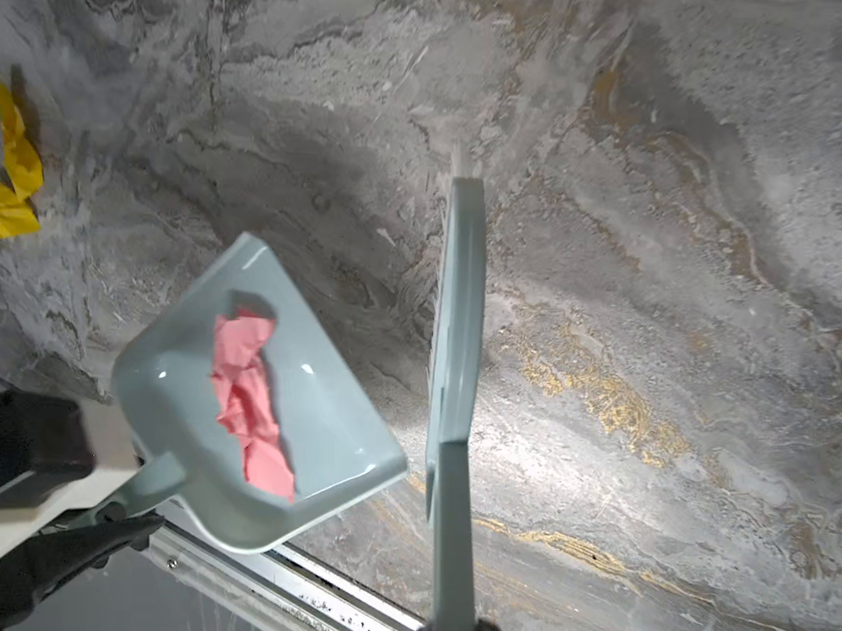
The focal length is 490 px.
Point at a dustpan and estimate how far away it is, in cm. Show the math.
Location: (346, 460)
Edge pixels: (157, 319), (295, 533)
Span in the image = √((295 − 157)² + (533 − 319)²) = 255 px
Real span ≈ 12.6 cm
Depth = focal length × real span ÷ span in the image = 490 × 12.6 ÷ 255 = 24.2 cm
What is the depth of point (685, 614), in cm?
28.6
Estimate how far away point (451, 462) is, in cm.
11.0
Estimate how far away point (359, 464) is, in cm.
25.9
